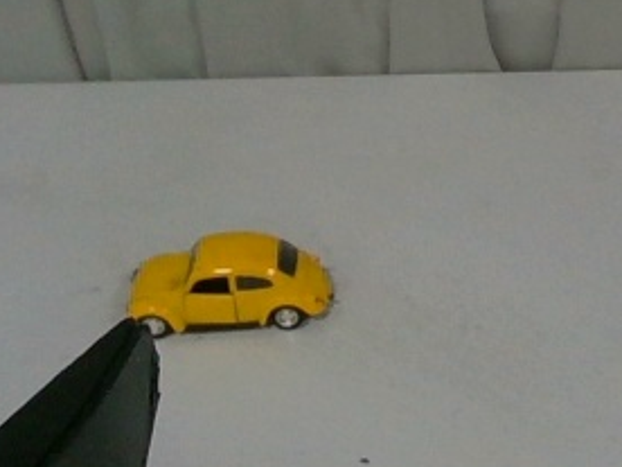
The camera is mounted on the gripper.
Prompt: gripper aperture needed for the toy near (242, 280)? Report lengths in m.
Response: 0.046 m

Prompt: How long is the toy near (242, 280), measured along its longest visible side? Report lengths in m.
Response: 0.099 m

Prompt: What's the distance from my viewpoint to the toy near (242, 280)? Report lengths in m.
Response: 0.438 m

